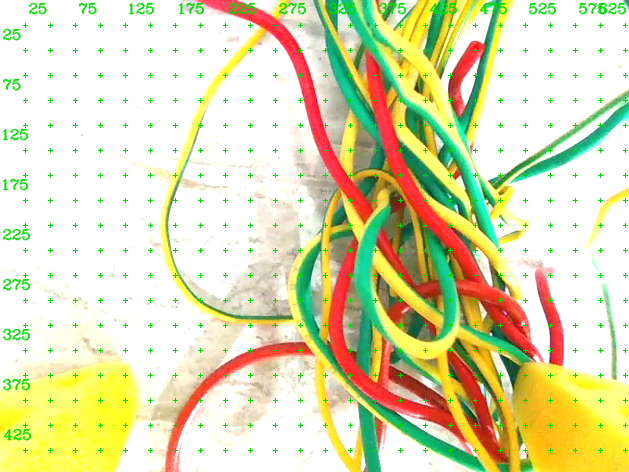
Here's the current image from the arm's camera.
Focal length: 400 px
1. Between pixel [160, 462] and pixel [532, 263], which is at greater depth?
pixel [532, 263]
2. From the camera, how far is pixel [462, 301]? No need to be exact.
3 inches
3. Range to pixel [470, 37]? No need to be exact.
4 inches
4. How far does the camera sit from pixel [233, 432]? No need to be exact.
4 inches
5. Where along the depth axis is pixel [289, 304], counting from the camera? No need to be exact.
4 inches
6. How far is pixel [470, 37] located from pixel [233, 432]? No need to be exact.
5 inches
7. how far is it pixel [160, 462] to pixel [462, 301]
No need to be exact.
3 inches
